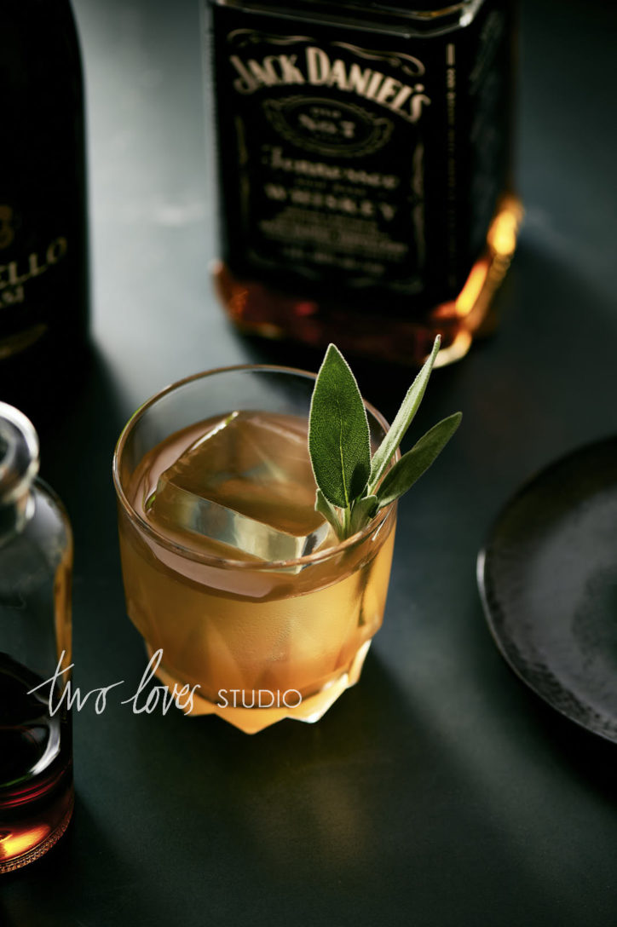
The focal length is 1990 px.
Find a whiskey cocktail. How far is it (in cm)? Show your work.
Location: (245, 549)
Endpoints: (195, 377), (292, 716)
Apparent span = √((292 - 195)² + (716 - 377)²) = 353 px
Real span ≈ 11.0 cm
Depth = focal length × real span / apparent span = 1990 × 11.0 / 353 = 62.0 cm
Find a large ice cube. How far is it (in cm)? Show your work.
Location: (244, 487)
Endpoints: (158, 478), (313, 497)
Apparent span = √((313 - 158)² + (497 - 478)²) = 156 px
Real span ≈ 4.9 cm
Depth = focal length × real span / apparent span = 1990 × 4.9 / 156 = 62.5 cm
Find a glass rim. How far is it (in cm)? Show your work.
Location: (229, 561)
Endpoints: (118, 444), (379, 527)
Apparent span = √((379 - 118)² + (527 - 444)²) = 274 px
Real span ≈ 8.1 cm
Depth = focal length × real span / apparent span = 1990 × 8.1 / 274 = 58.8 cm
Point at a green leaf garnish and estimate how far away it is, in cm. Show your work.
Location: (354, 451)
Endpoints: (349, 536), (437, 336)
Apparent span = √((437 - 349)² + (536 - 336)²) = 219 px
Real span ≈ 6.5 cm
Depth = focal length × real span / apparent span = 1990 × 6.5 / 219 = 59.1 cm
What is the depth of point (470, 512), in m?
0.719
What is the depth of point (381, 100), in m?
0.694
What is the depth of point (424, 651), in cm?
67.1
